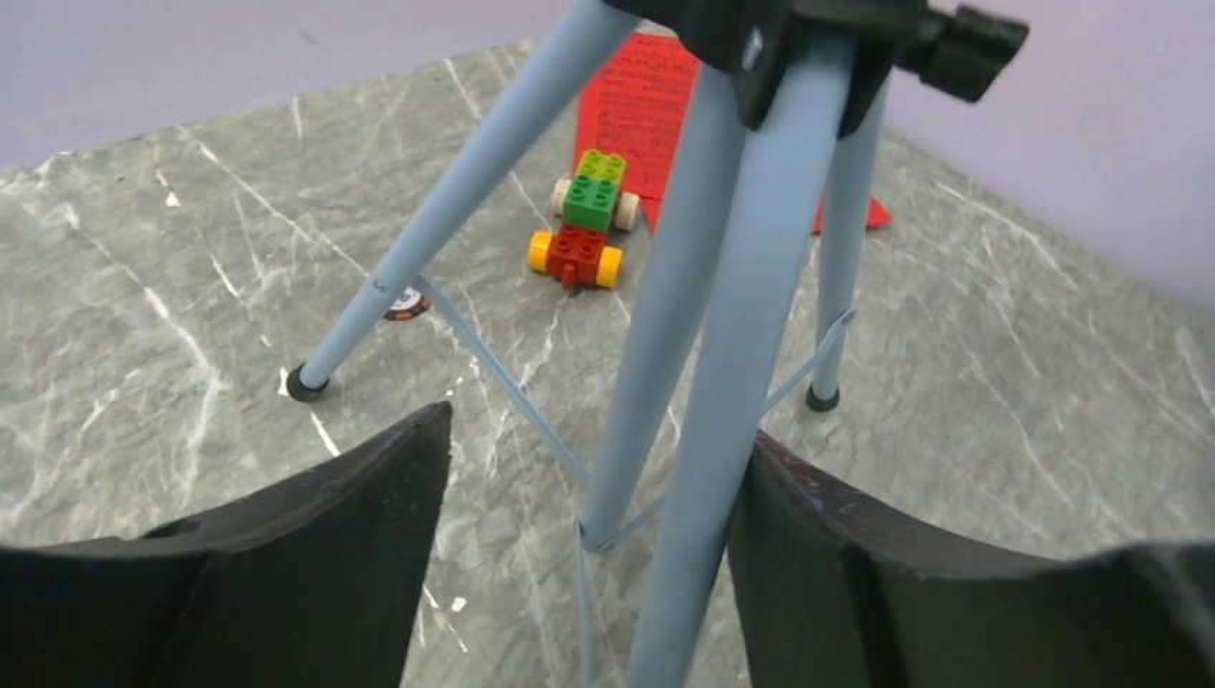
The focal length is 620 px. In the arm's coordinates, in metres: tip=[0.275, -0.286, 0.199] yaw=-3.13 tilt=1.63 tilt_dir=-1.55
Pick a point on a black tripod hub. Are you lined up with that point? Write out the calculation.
Black tripod hub: pixel (891, 29)
Where the gripper would land if it went straight down: (538, 652)
Offset right in the image ≈ 0.044 m
Offset up in the image ≈ 0.025 m
Image right, in the arm's axes = (cos(yaw), sin(yaw)) = (cos(-3.13), sin(-3.13)) = (-1.000, -0.012)
Image up, in the arm's axes = (-sin(yaw), cos(yaw)) = (0.012, -1.000)
Move = offset right * image right + offset up * image up = 0.044 * (-1.000, -0.012) + 0.025 * (0.012, -1.000) = (-0.044, -0.026) m
Goal = tip + move = (0.275, -0.286) + (-0.044, -0.026) = (0.231, -0.312) m
Length of the move = sqrt((-0.044)^2 + (-0.026)^2) = 0.051 m
Lined up (within 0.02 m)? 0.051 >= 0.02, so no
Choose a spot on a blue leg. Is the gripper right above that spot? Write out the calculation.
Blue leg: pixel (787, 154)
Where the gripper would land if it went straight down: (538, 652)
Offset right in the image ≈ 0.032 m
Offset up in the image ≈ 0.021 m
Image right, in the arm's axes = (cos(yaw), sin(yaw)) = (cos(-3.13), sin(-3.13)) = (-1.000, -0.012)
Image up, in the arm's axes = (-sin(yaw), cos(yaw)) = (0.012, -1.000)
Move = offset right * image right + offset up * image up = 0.032 * (-1.000, -0.012) + 0.021 * (0.012, -1.000) = (-0.032, -0.021) m
Goal = tip + move = (0.275, -0.286) + (-0.032, -0.021) = (0.243, -0.307) m
Length of the move = sqrt((-0.032)^2 + (-0.021)^2) = 0.038 m
Lined up (within 0.02 m)? 0.038 >= 0.02, so no
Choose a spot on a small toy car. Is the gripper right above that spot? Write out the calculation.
Small toy car: pixel (575, 257)
Where the gripper would land if it went straight down: (538, 652)
Offset right in the image ≈ 0.004 m
Offset up in the image ≈ 0.236 m
Image right, in the arm's axes = (cos(yaw), sin(yaw)) = (cos(-3.13), sin(-3.13)) = (-1.000, -0.012)
Image up, in the arm's axes = (-sin(yaw), cos(yaw)) = (0.012, -1.000)
Move = offset right * image right + offset up * image up = 0.004 * (-1.000, -0.012) + 0.236 * (0.012, -1.000) = (-0.001, -0.236) m
Goal = tip + move = (0.275, -0.286) + (-0.001, -0.236) = (0.274, -0.522) m
Length of the move = sqrt((-0.001)^2 + (-0.236)^2) = 0.236 m
Lined up (within 0.02 m)? 0.236 >= 0.02, so no
